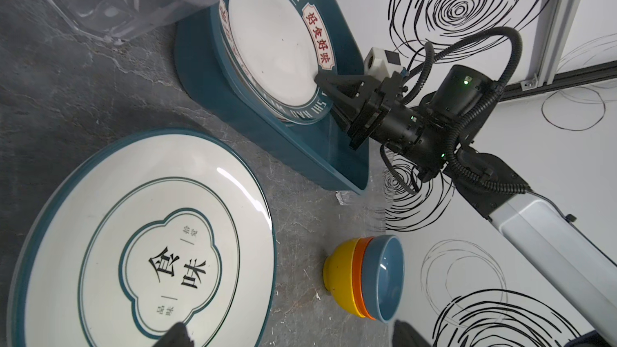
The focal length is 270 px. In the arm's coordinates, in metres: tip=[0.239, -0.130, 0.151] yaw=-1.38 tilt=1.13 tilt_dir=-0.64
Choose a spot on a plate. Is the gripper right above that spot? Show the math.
Plate: pixel (149, 247)
Where the gripper would land: (99, 293)
Offset right in the picture ≈ 0.029 m
Offset up in the picture ≈ 0.025 m
Picture right, in the arm's axes = (cos(yaw), sin(yaw)) = (cos(-1.38), sin(-1.38)) = (0.190, -0.982)
Picture up, in the arm's axes = (-sin(yaw), cos(yaw)) = (0.982, 0.190)
Move = offset right × picture right + offset up × picture up = 0.029 × (0.190, -0.982) + 0.025 × (0.982, 0.190) = (0.030, -0.024) m
New position = tip + move = (0.239, -0.130) + (0.030, -0.024) = (0.269, -0.154) m
Distance to move = √(0.030² + (-0.024)²) = 0.038 m
Lined up (within 0.02 m)? 0.038 ≥ 0.02, so no
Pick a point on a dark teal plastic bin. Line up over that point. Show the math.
Dark teal plastic bin: pixel (242, 110)
Where the gripper would land: (99, 293)
Offset right in the picture ≈ 0.077 m
Offset up in the picture ≈ 0.130 m
Picture right, in the arm's axes = (cos(yaw), sin(yaw)) = (cos(-1.38), sin(-1.38)) = (0.190, -0.982)
Picture up, in the arm's axes = (-sin(yaw), cos(yaw)) = (0.982, 0.190)
Move = offset right × picture right + offset up × picture up = 0.077 × (0.190, -0.982) + 0.130 × (0.982, 0.190) = (0.142, -0.051) m
New position = tip + move = (0.239, -0.130) + (0.142, -0.051) = (0.381, -0.181) m
Distance to move = √(0.142² + (-0.051)²) = 0.151 m
Lined up before moving (within 0.02 m)? 0.151 ≥ 0.02, so no
